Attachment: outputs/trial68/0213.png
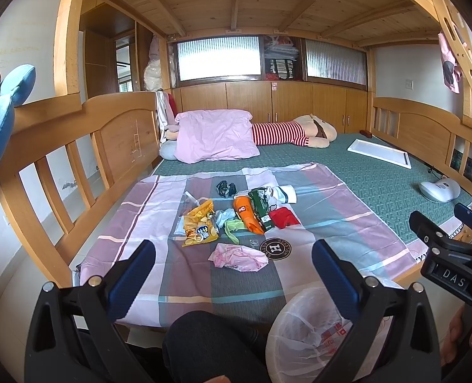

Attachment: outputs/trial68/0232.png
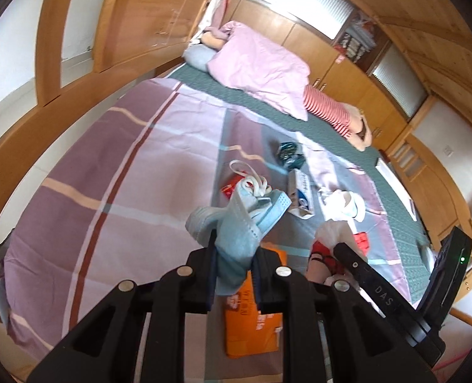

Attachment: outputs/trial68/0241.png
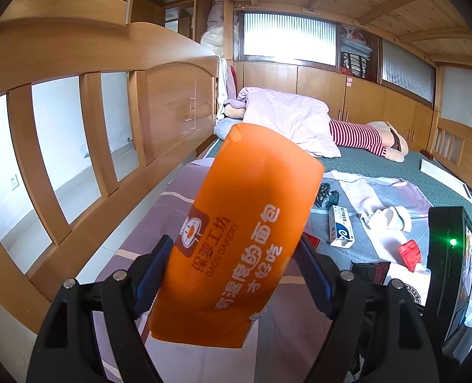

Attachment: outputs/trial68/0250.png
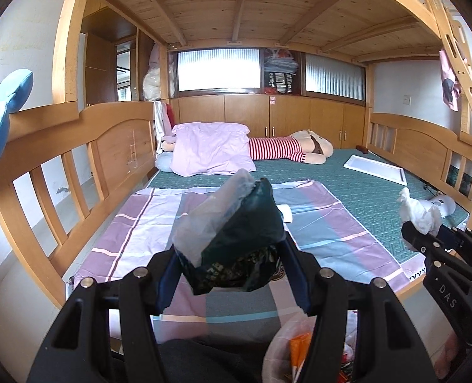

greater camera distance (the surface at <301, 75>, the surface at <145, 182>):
The surface at <301, 75>.
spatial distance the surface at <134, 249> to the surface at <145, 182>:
548 mm.
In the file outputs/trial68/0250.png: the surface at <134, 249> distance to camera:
523 mm.
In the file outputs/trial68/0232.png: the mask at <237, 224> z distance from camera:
97 mm.
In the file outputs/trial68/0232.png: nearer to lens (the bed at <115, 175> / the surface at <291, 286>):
The surface at <291, 286>.
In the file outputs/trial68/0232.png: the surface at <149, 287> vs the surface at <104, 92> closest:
The surface at <149, 287>.
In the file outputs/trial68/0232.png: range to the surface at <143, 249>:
206 mm.
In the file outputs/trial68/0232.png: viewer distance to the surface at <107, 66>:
247 mm.
